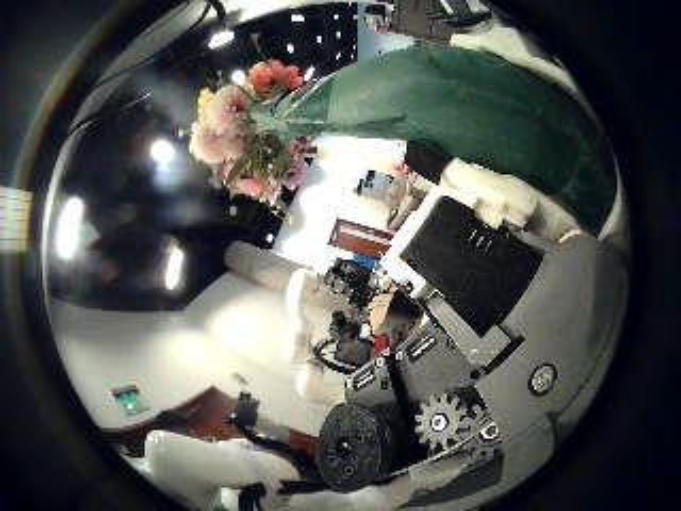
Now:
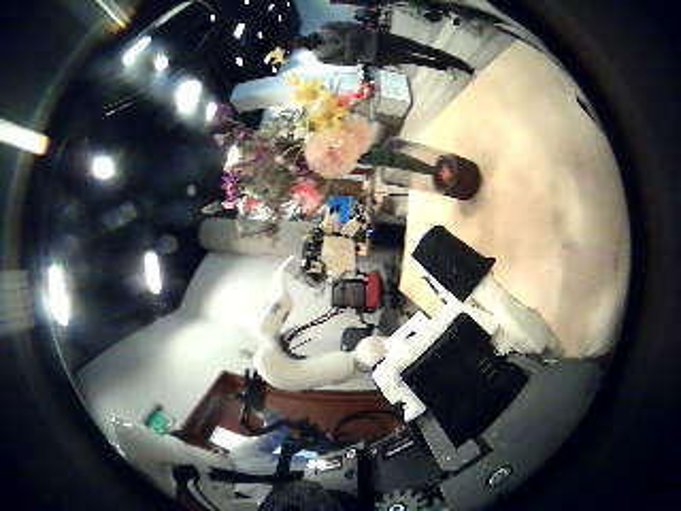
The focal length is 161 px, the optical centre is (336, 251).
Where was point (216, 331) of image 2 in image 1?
[212, 344]
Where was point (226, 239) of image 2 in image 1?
[249, 265]
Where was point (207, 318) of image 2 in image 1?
[207, 330]
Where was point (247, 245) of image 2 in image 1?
[268, 278]
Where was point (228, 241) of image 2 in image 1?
[251, 268]
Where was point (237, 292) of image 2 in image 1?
[245, 317]
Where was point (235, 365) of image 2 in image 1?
[224, 384]
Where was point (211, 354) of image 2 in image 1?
[203, 364]
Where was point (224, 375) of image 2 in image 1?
[211, 389]
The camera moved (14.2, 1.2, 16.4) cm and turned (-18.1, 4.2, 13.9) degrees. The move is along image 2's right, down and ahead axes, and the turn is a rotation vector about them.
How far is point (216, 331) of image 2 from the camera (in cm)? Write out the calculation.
Same point in image 1: (212, 344)
Lens distortion: too large to triangulate
Estimated depth: about 168.4 cm
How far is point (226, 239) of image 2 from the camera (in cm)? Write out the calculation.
Same point in image 1: (249, 265)
Lens distortion: too large to triangulate
Estimated depth: about 252.1 cm
